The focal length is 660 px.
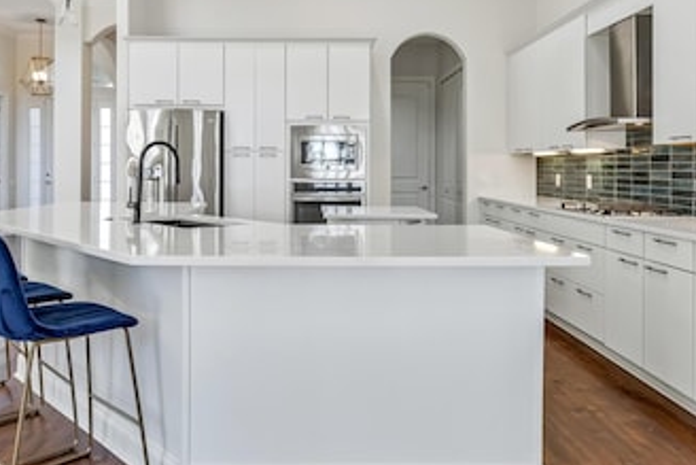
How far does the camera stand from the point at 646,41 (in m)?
3.66

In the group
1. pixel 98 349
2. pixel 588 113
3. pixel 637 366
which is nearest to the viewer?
pixel 98 349

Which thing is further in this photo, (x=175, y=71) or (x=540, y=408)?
(x=175, y=71)

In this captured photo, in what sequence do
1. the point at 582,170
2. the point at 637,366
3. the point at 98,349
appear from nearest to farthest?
1. the point at 98,349
2. the point at 637,366
3. the point at 582,170

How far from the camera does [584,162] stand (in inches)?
205

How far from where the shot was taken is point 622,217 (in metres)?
3.70

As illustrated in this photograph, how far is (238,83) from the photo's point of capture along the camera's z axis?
17.9 ft

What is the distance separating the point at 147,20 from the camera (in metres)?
5.87

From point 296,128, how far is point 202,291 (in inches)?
130

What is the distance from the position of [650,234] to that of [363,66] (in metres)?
2.92

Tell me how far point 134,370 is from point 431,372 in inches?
43.5

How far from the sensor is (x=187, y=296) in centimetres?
241

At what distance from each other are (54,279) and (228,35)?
322cm

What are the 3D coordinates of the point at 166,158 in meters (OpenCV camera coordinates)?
(-1.48, -0.63, 5.37)

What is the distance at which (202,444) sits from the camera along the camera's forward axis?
8.16 ft

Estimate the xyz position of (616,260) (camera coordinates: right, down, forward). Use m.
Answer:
(1.50, 0.14, 3.65)

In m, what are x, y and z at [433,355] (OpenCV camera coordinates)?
(0.31, 0.43, 2.43)

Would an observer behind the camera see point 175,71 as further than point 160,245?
Yes

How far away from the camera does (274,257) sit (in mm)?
2186

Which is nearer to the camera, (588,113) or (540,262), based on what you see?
(540,262)

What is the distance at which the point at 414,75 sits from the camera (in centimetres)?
821

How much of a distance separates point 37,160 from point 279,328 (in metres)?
10.00

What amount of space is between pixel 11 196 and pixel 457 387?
1056 cm
